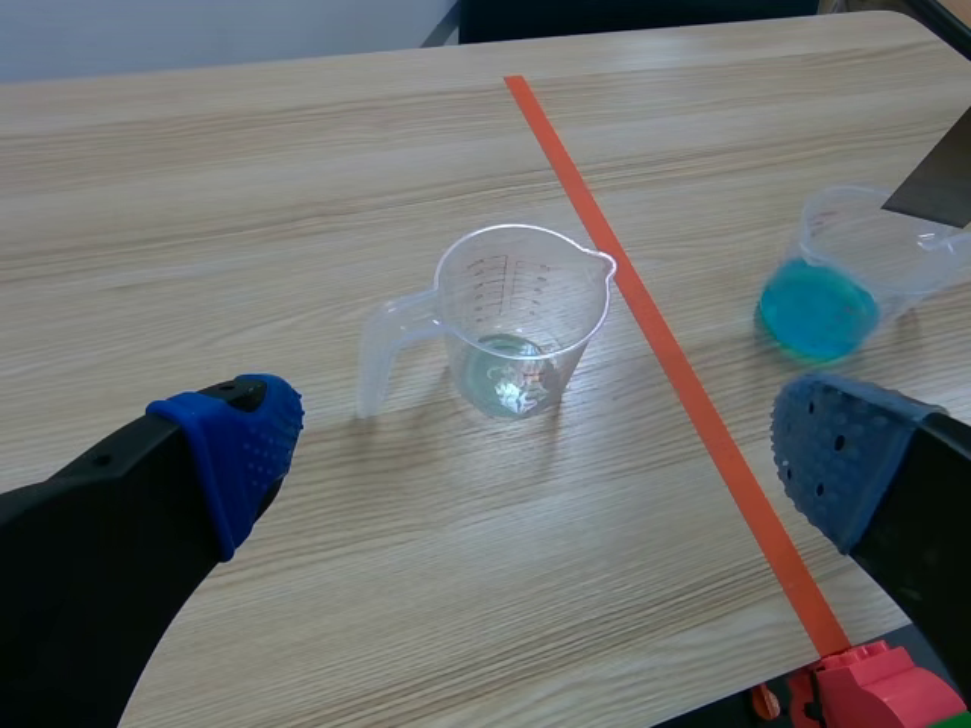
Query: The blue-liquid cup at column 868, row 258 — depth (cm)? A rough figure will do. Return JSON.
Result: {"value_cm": 42}
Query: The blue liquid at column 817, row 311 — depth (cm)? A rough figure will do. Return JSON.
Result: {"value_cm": 39}
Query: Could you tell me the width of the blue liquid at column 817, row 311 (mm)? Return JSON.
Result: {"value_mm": 70}
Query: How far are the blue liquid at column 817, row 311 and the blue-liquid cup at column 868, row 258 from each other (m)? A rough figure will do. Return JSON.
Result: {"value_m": 0.08}
